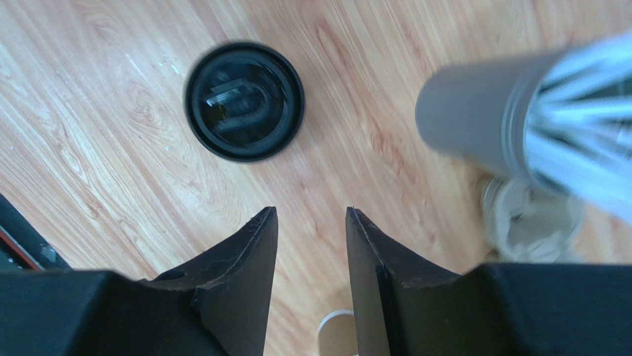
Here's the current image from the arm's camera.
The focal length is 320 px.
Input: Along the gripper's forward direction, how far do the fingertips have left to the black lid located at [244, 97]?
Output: 10.3 cm
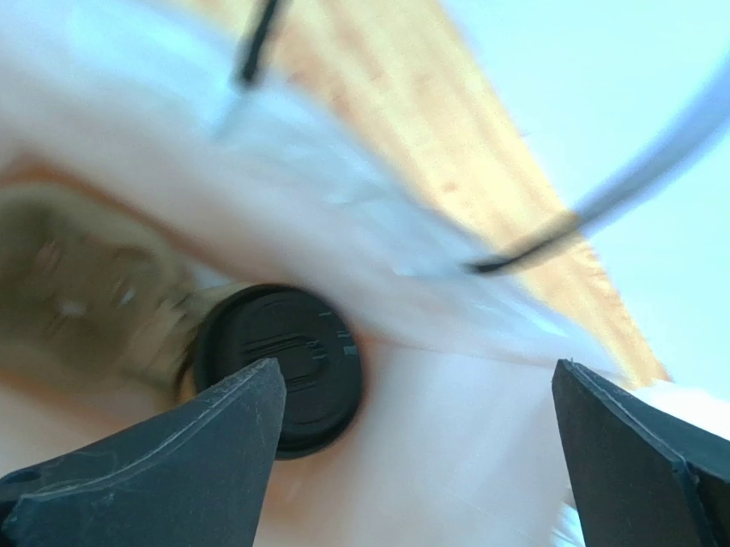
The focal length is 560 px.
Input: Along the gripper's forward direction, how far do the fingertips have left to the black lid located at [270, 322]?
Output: 8.1 cm
